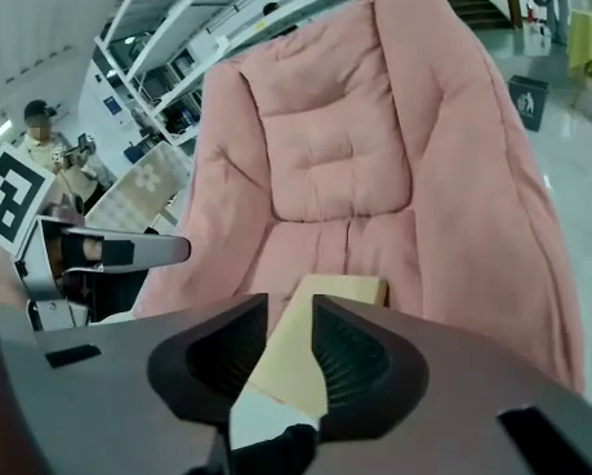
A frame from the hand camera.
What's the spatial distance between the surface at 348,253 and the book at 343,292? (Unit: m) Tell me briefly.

Measured point to point, the surface at 348,253 and the book at 343,292 are 0.095 m apart.

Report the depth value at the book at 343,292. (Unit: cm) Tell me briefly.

The book at 343,292 sits 34.5 cm from the camera.

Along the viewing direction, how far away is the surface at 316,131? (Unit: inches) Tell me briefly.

The estimated depth of the surface at 316,131 from the camera is 16.6 in.

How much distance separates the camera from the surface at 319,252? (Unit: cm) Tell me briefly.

The surface at 319,252 is at a depth of 43.7 cm.

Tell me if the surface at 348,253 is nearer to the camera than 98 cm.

Yep.

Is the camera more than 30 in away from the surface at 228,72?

Nope.

